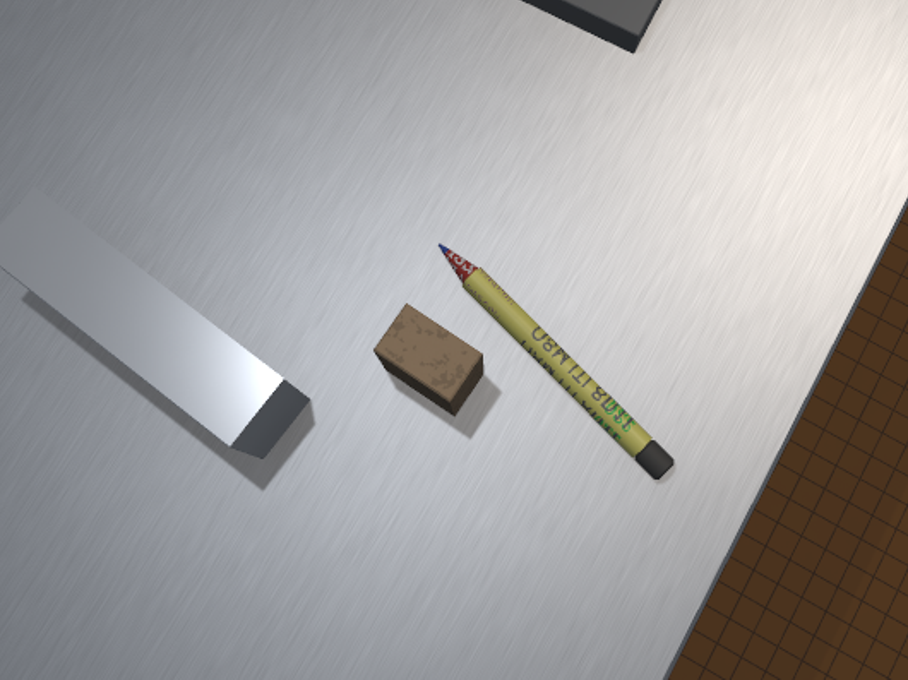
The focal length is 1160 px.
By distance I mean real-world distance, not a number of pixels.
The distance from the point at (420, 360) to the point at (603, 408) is 8 cm.
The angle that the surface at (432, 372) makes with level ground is 0°.
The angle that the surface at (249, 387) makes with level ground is 0°.
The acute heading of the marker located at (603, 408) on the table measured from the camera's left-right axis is 46°.
